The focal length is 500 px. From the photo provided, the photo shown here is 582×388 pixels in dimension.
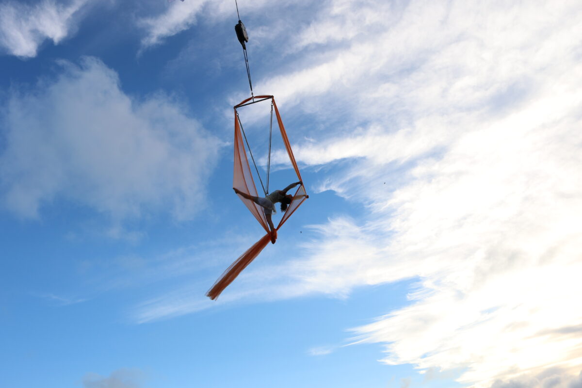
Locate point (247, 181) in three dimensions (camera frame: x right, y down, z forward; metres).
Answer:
(-0.88, -0.25, 9.98)

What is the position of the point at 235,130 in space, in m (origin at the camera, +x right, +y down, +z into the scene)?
(-1.14, -1.33, 10.35)

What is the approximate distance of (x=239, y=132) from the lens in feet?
34.0

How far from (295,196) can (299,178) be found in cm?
39

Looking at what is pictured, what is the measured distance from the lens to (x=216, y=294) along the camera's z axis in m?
9.52

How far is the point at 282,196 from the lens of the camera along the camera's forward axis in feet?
33.6

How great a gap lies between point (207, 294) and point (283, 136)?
359cm

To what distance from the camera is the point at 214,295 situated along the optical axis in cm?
948

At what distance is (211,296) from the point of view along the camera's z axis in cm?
946

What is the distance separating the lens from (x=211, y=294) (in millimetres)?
9445

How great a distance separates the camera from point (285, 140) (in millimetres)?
10398

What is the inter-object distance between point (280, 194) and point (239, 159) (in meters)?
1.10

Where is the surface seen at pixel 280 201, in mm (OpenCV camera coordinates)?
(-226, 155, 10297)

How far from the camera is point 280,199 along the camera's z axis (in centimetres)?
1027

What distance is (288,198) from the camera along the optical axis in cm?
1022
